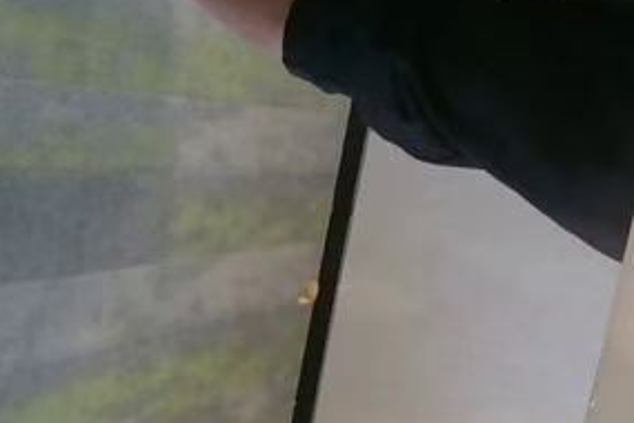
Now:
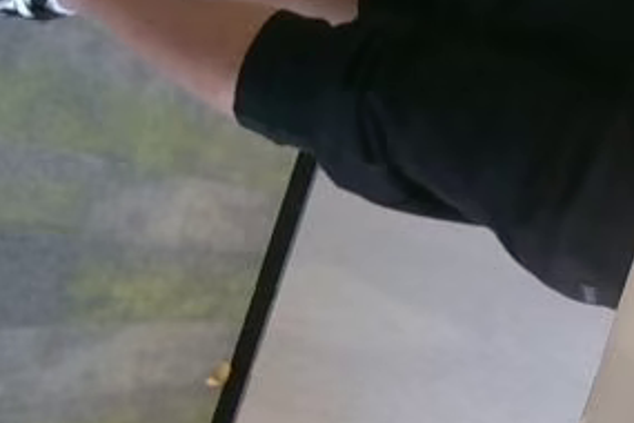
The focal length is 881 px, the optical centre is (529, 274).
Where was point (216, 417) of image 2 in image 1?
[311, 333]
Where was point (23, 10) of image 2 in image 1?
out of view
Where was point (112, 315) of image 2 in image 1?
[209, 246]
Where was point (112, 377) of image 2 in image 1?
[216, 304]
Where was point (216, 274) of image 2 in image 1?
[296, 198]
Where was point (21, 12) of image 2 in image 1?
out of view
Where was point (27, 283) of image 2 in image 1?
[134, 225]
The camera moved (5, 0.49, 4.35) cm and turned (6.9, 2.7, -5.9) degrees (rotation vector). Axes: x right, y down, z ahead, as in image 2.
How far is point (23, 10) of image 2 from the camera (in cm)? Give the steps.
In image 1: out of view, so can't triangulate
Depth by eye ≈ 84.2 cm
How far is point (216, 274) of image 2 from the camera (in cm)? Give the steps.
In image 1: (296, 198)
Lens distortion: small
Without the rotation = (296, 198) rotated by (-6.9, -2.7, 5.9) degrees = (256, 278)
Disparity in x = 256 - 216 = 40 px
Pixels from centre = 256 - 529 = -273 px
Depth = (focal length · move right - pixels from centre · move ahead) / disparity = (881 · 5 - (-273) · 4.35) / 40 = (4405 - (-1187.55)) / 40 = 5592.55 / 40 = 139.8 cm
